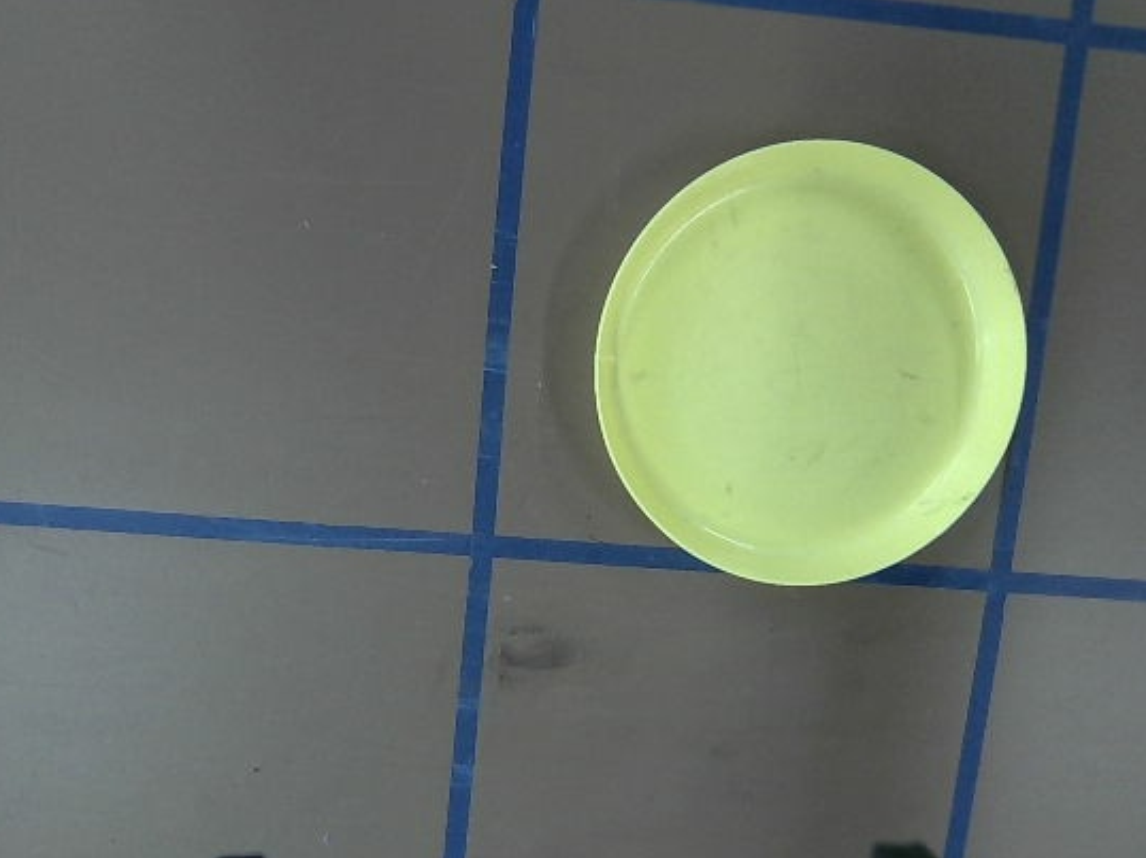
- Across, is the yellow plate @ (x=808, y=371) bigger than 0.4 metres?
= No
